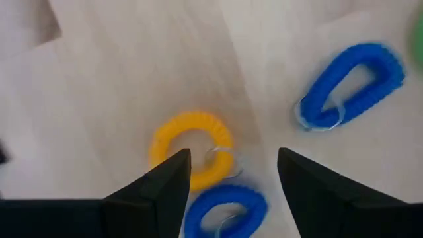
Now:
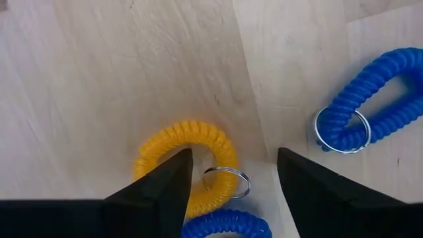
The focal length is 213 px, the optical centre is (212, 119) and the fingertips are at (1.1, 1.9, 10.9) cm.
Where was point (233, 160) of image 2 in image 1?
[229, 143]
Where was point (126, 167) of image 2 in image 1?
[144, 150]
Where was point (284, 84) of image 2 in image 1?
[269, 79]
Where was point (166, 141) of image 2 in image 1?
[175, 127]
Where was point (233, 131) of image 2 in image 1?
[230, 119]
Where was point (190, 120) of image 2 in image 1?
[195, 111]
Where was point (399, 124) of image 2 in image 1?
[370, 103]
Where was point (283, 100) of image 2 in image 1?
[270, 92]
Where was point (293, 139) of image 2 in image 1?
[280, 123]
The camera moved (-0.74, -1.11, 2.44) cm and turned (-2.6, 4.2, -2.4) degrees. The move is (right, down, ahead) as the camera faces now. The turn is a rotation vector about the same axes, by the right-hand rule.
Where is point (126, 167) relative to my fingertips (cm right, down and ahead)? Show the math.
In image 1: (144, 150)
Lens distortion: small
Without the rotation = (144, 150) rotated by (2.6, -4.2, 2.4) degrees = (126, 138)
Parallax in y = 138 - 167 = -29 px
Pixels from centre = 138 - 119 = 19 px
Depth = (focal length * move down - pixels from centre * move ahead) / parallax = (213 * (-1.11) - 19 * 2.44) / (-29) = (-236.43 - 46.36) / (-29) = -282.79 / (-29) = 9.8 cm
Right of the camera = (x - centre x) * depth / focal length = (126 - 212) * 9.8 / 213 = -4.0 cm
Down from the camera = (y - centre y) * depth / focal length = (167 - 119) * 9.8 / 213 = 2.2 cm
From the fingertips = (right, down, depth) - fingertips = (-4.0, 2.2, 9.8) - (1.1, 1.9, 10.9) = (-5.1, 0.3, -1.1) cm
If I closed now, would that point be between the fingertips? maybe
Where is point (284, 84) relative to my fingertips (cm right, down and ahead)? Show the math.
In image 1: (269, 79)
Lens distortion: small
Without the rotation = (269, 79) rotated by (2.6, -4.2, 2.4) degrees = (255, 72)
Parallax in x = 255 - 284 = -29 px
Pixels from centre = 255 - 212 = 43 px
Depth = (focal length * move right - pixels from centre * move ahead) / parallax = (213 * (-0.74) - 43 * 2.44) / (-29) = (-157.62 - 104.92) / (-29) = -262.54 / (-29) = 9.1 cm
Right of the camera = (x - centre x) * depth / focal length = (284 - 212) * 9.1 / 213 = 3.1 cm
Down from the camera = (y - centre y) * depth / focal length = (84 - 119) * 9.1 / 213 = -1.5 cm
From the fingertips = (right, down, depth) - fingertips = (3.1, -1.5, 9.1) - (1.1, 1.9, 10.9) = (2.0, -3.4, -1.8) cm
If I closed now, would that point be between the fingertips? no
